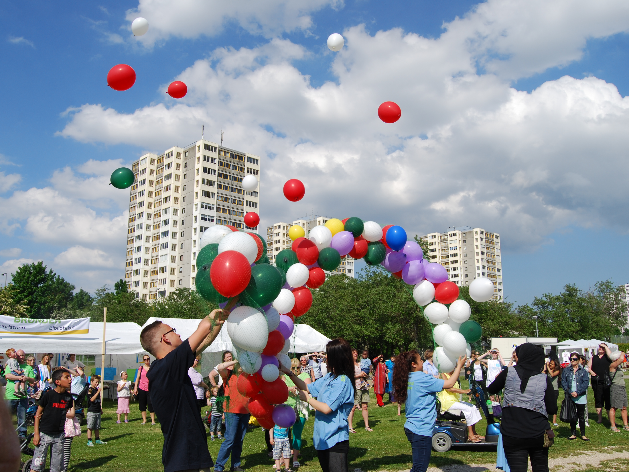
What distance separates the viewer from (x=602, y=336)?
48316mm

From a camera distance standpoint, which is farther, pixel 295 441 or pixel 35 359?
pixel 35 359

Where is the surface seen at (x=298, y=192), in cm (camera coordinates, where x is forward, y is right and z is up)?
(767, -27, 73)

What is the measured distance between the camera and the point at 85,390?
10.0 metres

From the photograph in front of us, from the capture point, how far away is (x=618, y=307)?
57168mm

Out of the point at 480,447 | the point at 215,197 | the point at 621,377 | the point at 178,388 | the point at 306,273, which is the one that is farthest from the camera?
the point at 215,197

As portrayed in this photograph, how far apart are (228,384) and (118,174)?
3.82 m

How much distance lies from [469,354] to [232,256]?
4703mm

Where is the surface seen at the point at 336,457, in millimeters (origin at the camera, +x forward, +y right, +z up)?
(4288, 209, -2091)

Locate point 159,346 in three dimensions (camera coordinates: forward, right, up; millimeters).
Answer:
(3478, -1187, -849)

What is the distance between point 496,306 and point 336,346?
55259mm

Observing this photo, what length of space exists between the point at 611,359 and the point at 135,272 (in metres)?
72.3

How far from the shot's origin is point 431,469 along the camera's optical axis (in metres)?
7.37

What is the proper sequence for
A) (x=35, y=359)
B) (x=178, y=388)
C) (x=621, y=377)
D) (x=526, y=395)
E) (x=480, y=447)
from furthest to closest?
(x=35, y=359) → (x=621, y=377) → (x=480, y=447) → (x=526, y=395) → (x=178, y=388)

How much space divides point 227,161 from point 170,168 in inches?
367

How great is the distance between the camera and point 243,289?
15.0 feet

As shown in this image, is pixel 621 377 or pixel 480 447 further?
pixel 621 377

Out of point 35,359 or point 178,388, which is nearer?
point 178,388

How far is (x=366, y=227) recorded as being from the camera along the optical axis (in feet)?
26.1

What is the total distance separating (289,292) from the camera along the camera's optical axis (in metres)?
6.51

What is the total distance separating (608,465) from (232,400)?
6162 millimetres

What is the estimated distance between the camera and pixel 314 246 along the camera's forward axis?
7.36m

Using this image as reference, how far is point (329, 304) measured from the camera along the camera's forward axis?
119ft
